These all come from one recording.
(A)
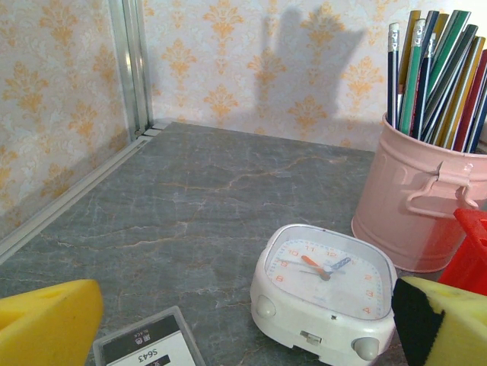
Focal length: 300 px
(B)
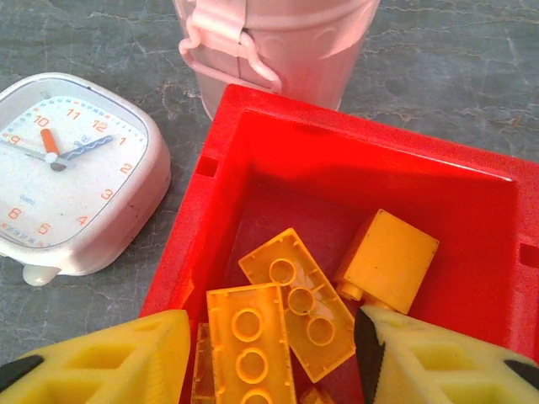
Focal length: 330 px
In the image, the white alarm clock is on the left.
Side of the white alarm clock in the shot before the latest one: right.
